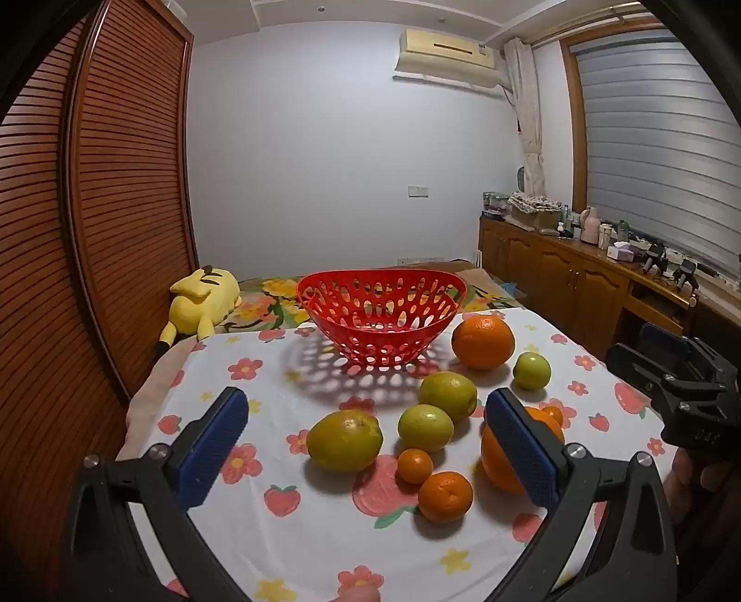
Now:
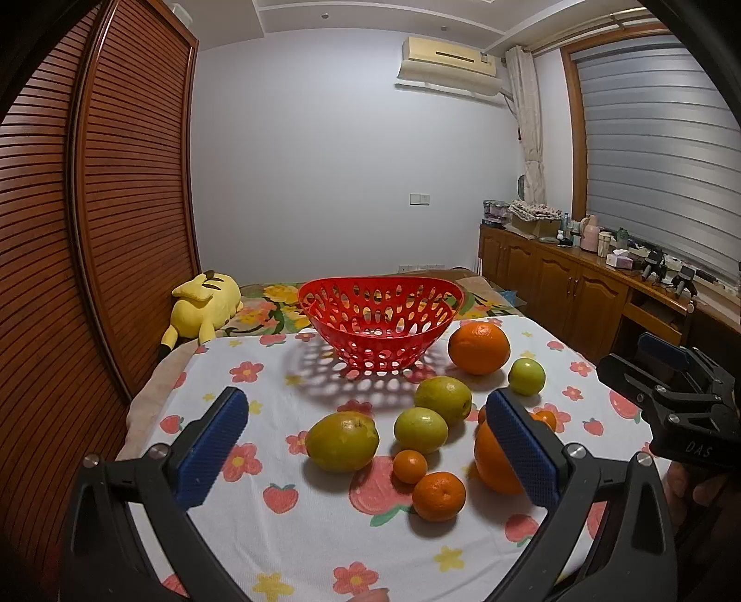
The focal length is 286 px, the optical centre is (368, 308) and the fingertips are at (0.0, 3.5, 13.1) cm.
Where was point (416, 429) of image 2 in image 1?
[420, 427]
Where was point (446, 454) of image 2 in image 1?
[451, 452]
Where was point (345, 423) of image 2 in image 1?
[347, 422]
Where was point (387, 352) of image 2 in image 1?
[389, 346]
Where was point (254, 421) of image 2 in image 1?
[254, 420]
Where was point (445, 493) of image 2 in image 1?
[452, 493]
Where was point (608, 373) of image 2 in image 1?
[617, 363]
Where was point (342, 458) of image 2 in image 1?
[344, 459]
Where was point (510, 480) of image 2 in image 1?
[513, 480]
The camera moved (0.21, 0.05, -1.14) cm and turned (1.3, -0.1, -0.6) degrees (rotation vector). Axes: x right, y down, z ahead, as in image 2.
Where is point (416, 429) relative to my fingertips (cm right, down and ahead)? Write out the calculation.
Match in image 1: (420, 427)
Lens distortion: small
Corrected for the turn = (420, 427) rotated by (-1.3, 0.1, 0.6) degrees = (420, 435)
Disparity in y = 435 - 429 = 6 px, too small to triangulate
Depth ≈ 25.5 cm
Right of the camera ≈ 4.6 cm
Down from the camera ≈ 11.7 cm
Offset = (right, down, depth) - fingertips = (4.6, 11.7, 25.5) - (0.0, 3.5, 13.1) = (4.6, 8.2, 12.4) cm
Between the fingers? no
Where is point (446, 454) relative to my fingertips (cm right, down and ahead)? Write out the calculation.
Match in image 1: (451, 452)
Lens distortion: too large to triangulate
Depth ≈ 26.8 cm
Right of the camera ≈ 8.3 cm
Down from the camera ≈ 15.5 cm
Offset = (right, down, depth) - fingertips = (8.3, 15.5, 26.8) - (0.0, 3.5, 13.1) = (8.3, 12.0, 13.7) cm
Between the fingers? no
